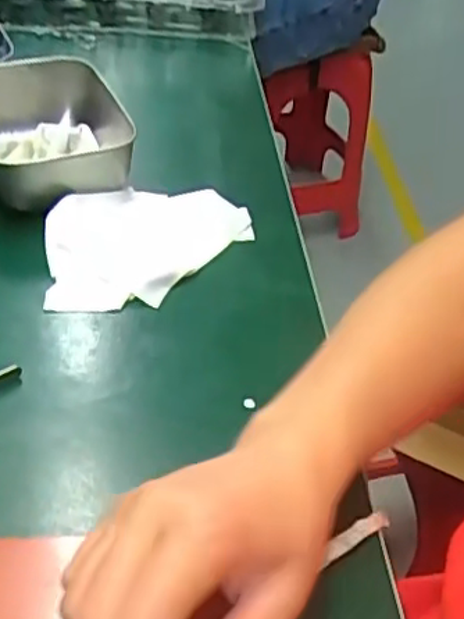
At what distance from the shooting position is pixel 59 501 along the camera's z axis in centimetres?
36.2

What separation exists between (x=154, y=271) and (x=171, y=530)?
10.15 inches

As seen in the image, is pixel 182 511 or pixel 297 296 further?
pixel 297 296

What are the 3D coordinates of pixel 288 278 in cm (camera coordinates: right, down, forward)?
(3.4, -1.7, 49.6)

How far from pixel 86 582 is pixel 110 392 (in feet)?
0.556

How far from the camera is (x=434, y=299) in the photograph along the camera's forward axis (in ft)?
1.295

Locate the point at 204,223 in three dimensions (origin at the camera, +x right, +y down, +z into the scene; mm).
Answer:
(-19, -55, 535)

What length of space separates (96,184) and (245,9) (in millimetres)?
288

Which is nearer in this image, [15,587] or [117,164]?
[15,587]

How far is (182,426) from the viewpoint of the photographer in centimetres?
41.0

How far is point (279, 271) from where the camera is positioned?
1.644 ft

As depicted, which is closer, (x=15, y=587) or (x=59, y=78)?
(x=15, y=587)

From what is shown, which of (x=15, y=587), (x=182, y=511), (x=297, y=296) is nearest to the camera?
(x=182, y=511)

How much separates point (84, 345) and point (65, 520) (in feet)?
0.375

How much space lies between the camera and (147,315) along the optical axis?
1.518 feet

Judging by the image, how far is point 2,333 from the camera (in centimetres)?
44.2

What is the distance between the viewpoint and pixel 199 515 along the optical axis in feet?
0.812

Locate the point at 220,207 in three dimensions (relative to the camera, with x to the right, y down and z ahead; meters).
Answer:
(-0.009, -0.065, 0.536)

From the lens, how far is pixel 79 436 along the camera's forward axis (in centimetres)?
39.1

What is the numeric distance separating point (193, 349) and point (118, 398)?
5.7cm

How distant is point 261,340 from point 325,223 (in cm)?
141.7

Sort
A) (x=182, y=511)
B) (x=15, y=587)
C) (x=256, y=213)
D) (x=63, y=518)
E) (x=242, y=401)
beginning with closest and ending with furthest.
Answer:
(x=182, y=511) → (x=15, y=587) → (x=63, y=518) → (x=242, y=401) → (x=256, y=213)

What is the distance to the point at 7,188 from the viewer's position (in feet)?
1.623
